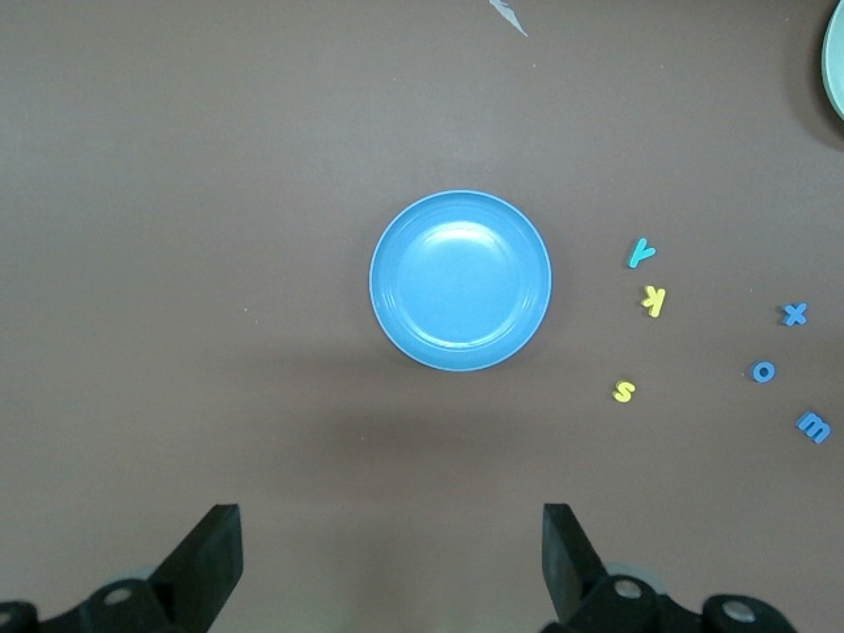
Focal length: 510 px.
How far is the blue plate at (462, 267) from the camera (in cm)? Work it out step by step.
Real size ≈ 19.7 cm
Opposite edges: (369, 281), (550, 281)
Size in the image = 550 - 369 = 181 px
Depth = focal length × real size / size in the image = 510 × 19.7 / 181 = 55.5 cm
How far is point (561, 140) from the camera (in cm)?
55.7
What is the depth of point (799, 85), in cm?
55.0
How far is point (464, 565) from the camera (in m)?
0.636
